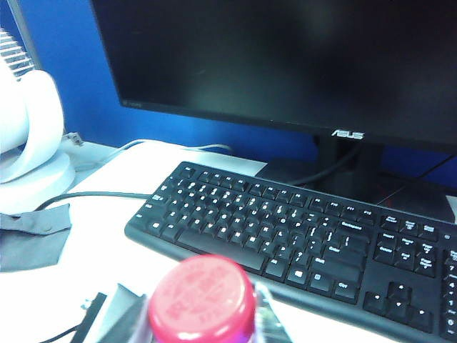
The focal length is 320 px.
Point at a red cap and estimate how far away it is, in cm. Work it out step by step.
Pixel: (203, 303)
Edges: (151, 299), (255, 299)
Size in pixels = 255 − 151 = 104 px
True size ≈ 2.9 cm
Depth = focal length × true size ÷ size in pixels = 320 × 2.9 ÷ 104 = 8.9 cm
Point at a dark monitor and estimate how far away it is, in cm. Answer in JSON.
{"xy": [360, 71], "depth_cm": 30.0}
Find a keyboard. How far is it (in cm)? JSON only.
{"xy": [372, 267], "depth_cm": 33.7}
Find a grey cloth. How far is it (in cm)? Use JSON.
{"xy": [32, 236], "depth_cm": 42.7}
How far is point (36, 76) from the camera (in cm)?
49.2
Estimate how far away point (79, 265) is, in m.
0.396
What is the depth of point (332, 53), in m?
0.302
